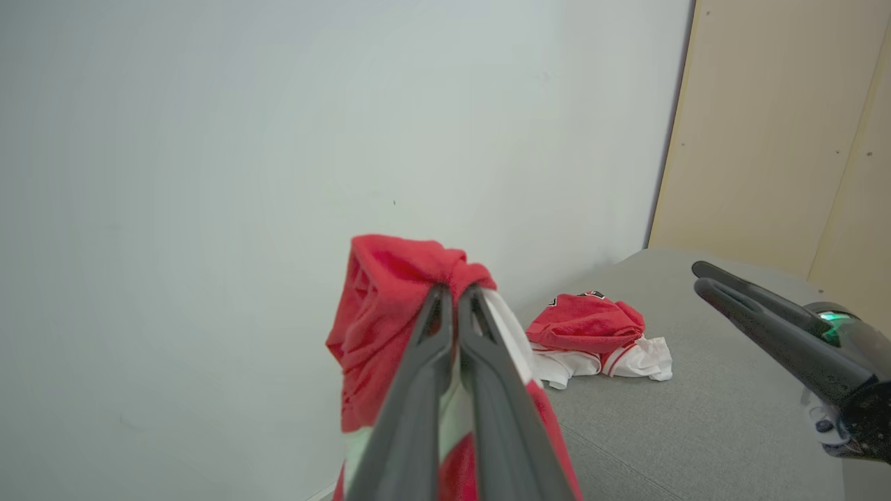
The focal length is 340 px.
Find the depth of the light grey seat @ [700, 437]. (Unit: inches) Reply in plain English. The light grey seat @ [700, 437] appears at a camera distance of 16.5 inches.
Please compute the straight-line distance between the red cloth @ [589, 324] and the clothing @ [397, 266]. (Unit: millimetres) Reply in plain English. As the crow flies, the red cloth @ [589, 324] to the clothing @ [397, 266] is 480 millimetres.
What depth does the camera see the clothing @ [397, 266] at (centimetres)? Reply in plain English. From the lens, the clothing @ [397, 266] is about 10.3 centimetres away.
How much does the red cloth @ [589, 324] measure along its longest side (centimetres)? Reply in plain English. The overall length of the red cloth @ [589, 324] works out to 16.3 centimetres.
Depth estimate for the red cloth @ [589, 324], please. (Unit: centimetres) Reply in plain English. In camera coordinates, the red cloth @ [589, 324] has a depth of 51.3 centimetres.
